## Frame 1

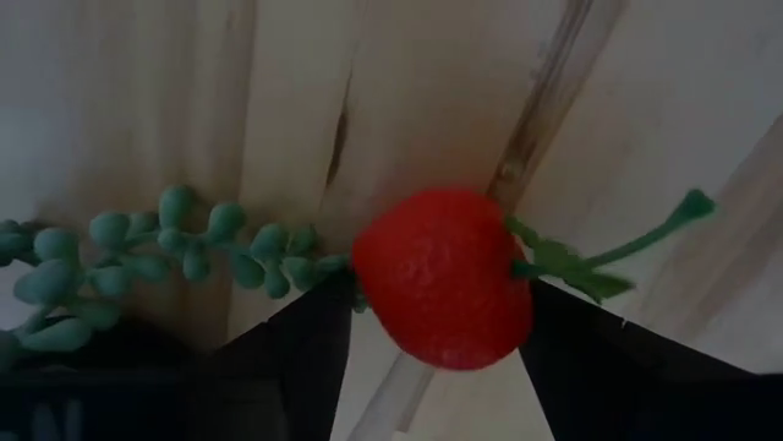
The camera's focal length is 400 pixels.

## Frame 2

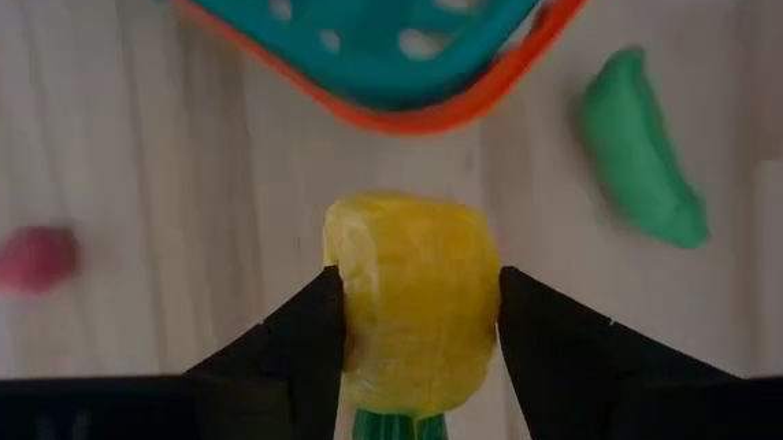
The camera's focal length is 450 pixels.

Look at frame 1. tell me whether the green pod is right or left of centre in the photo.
Left

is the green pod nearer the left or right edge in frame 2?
Right

